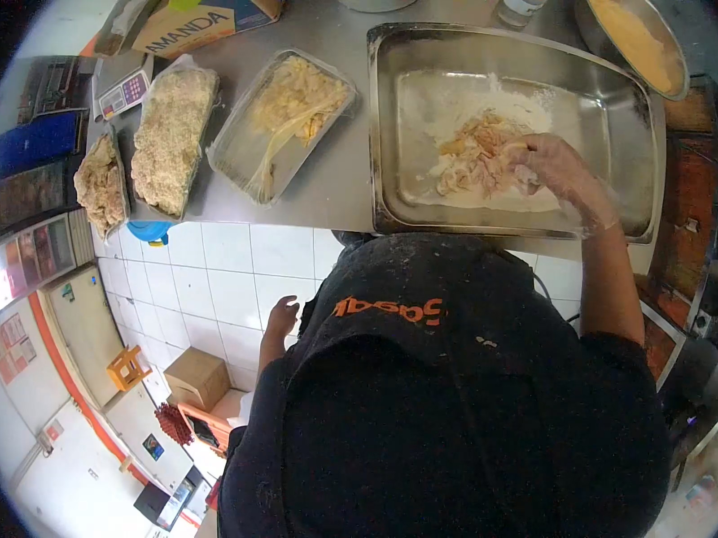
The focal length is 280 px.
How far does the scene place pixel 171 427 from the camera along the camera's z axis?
1677mm

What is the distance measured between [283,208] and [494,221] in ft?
1.433

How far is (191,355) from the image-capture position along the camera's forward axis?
1729mm

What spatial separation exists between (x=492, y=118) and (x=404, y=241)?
0.301 metres

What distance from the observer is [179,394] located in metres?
1.696

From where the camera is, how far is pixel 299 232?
1434 millimetres

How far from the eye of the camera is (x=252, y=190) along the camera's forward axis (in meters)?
0.513

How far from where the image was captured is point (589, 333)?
236 millimetres

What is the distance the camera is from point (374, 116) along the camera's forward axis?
348 mm

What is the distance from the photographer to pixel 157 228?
0.838m

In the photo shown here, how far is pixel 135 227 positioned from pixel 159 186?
21.60 inches

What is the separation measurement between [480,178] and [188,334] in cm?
242.0

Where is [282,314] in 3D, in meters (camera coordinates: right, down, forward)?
(-0.186, 0.111, 0.650)

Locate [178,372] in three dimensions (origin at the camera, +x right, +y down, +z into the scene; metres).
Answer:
(-1.365, 0.760, 1.641)

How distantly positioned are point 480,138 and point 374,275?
1.050 feet

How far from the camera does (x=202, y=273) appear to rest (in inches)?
67.86

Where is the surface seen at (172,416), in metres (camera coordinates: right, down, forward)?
(-1.635, 1.242, 1.723)
